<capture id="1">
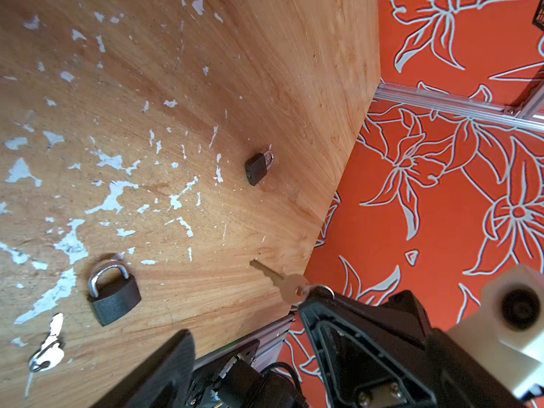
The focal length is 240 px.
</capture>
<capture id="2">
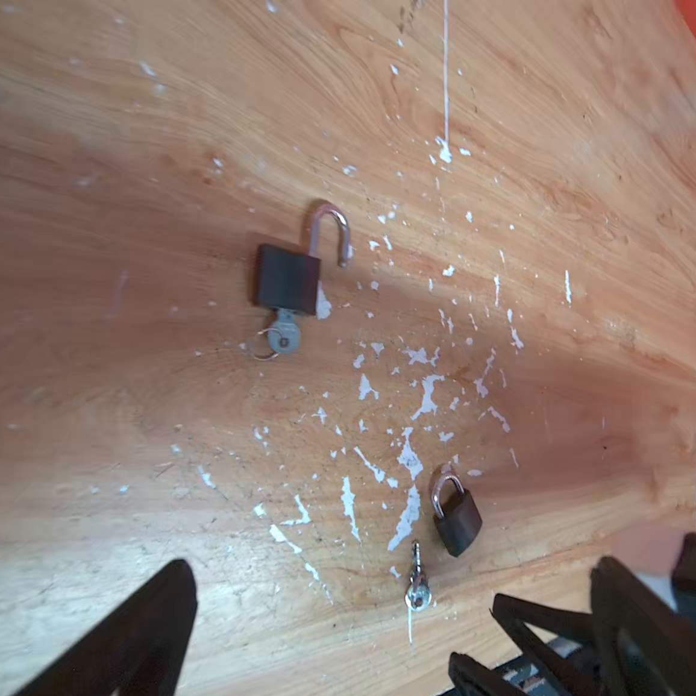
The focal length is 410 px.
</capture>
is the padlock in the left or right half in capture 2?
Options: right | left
right
